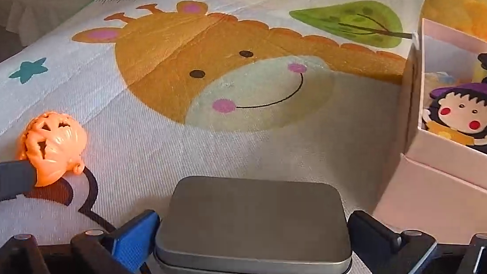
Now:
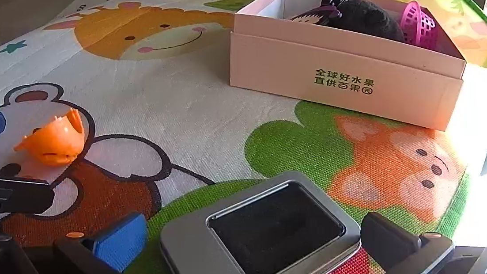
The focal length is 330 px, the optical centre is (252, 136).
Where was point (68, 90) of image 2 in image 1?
[105, 187]
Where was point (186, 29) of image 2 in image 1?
[278, 67]
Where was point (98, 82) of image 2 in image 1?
[154, 177]
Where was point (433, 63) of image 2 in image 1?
out of view
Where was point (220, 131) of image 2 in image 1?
out of view
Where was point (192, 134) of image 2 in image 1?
out of view
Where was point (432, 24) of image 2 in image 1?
out of view
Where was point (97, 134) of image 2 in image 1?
out of view
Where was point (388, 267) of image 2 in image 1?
on the gripper
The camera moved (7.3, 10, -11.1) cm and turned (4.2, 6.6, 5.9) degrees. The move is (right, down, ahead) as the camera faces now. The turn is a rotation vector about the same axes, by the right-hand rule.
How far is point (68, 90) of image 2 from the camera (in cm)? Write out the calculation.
Match in image 1: (105, 187)
Lens distortion: too large to triangulate
Depth ≈ 28.4 cm
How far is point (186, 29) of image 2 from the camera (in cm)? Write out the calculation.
Match in image 1: (278, 67)
Lens distortion: too large to triangulate
Depth ≈ 42.1 cm
